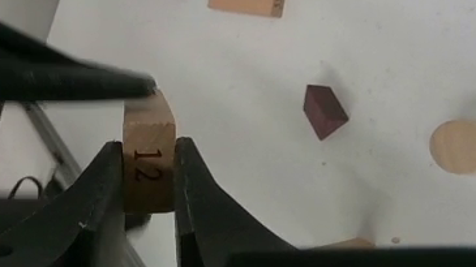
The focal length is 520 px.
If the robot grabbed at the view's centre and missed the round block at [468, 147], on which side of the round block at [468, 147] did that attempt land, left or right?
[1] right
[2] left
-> 2
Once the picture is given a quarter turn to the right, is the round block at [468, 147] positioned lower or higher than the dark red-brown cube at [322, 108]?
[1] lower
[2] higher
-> 1
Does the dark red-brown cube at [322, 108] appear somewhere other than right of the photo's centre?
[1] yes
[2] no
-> 2
